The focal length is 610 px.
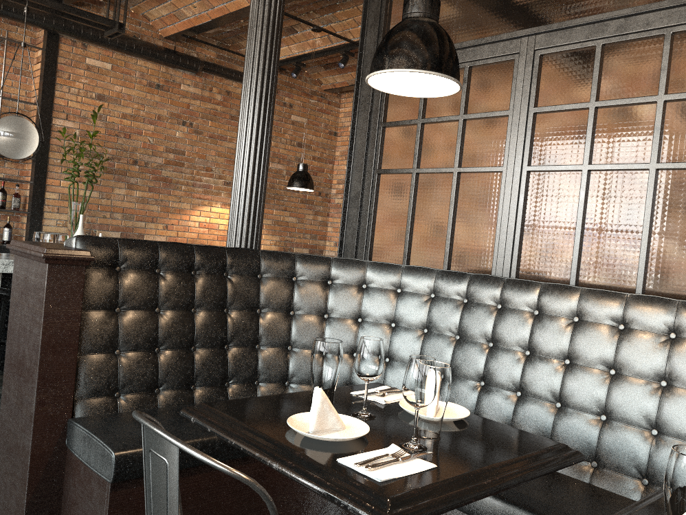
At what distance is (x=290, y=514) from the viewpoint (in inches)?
102

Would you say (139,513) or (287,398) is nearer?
(287,398)

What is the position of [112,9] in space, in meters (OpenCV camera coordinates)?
(-2.58, -2.78, 6.83)

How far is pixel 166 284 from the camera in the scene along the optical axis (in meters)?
2.72

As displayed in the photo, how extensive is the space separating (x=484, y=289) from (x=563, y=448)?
1054 millimetres

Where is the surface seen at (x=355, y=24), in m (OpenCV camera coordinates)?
(0.13, -2.46, 6.44)

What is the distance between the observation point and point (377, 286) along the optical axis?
10.1ft

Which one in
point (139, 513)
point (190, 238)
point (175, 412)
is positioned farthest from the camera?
point (190, 238)

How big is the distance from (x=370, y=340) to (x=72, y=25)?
5934 millimetres

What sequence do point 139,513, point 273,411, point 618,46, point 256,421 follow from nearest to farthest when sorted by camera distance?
1. point 256,421
2. point 273,411
3. point 139,513
4. point 618,46

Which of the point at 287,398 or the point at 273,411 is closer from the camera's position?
the point at 273,411

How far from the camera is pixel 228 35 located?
7562 mm

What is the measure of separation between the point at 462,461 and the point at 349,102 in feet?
26.5

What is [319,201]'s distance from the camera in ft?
29.9

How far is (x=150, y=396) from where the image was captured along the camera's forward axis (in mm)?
2617

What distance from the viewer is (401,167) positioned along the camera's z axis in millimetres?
3803

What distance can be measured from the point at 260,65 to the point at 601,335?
2.34 m

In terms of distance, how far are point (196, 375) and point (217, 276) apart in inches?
18.3

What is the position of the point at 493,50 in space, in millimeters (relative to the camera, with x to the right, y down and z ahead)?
(824, -1129, 3320)

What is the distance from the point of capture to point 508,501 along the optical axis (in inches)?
78.2

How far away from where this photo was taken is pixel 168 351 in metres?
2.70

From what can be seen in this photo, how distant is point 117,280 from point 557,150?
217 centimetres

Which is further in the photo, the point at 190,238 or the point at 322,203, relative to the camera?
the point at 322,203
